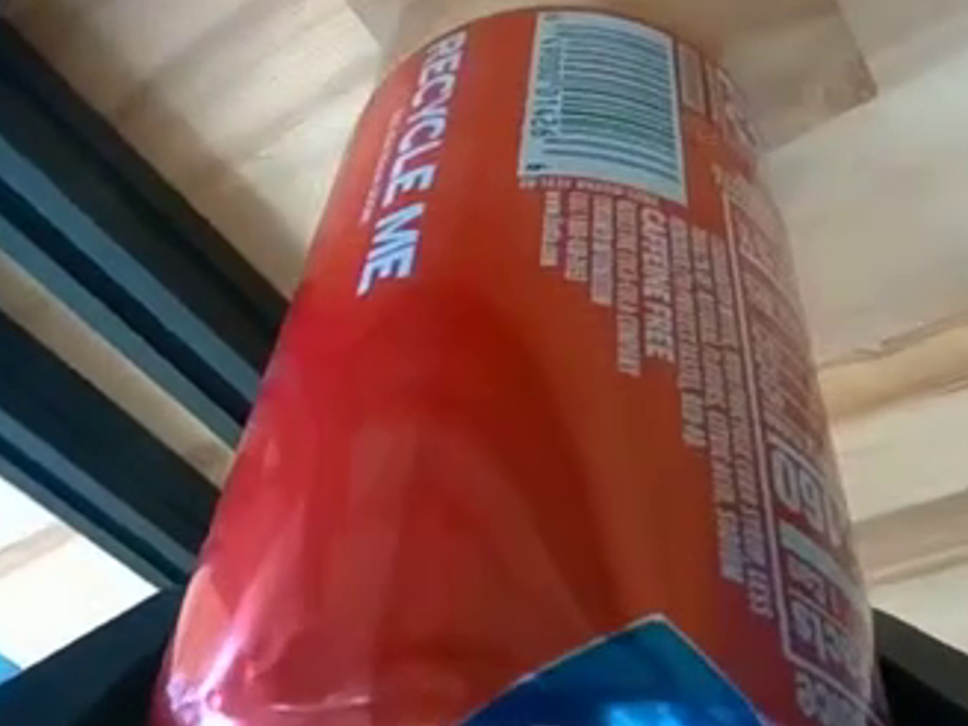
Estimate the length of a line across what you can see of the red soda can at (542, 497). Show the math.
Physical size ≈ 5.4 cm
Opposite edges: (222, 497), (842, 497)
Size in the image = 842 − 222 = 620 px
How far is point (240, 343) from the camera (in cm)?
17.0
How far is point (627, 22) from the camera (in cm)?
12.6
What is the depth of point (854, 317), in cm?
16.1
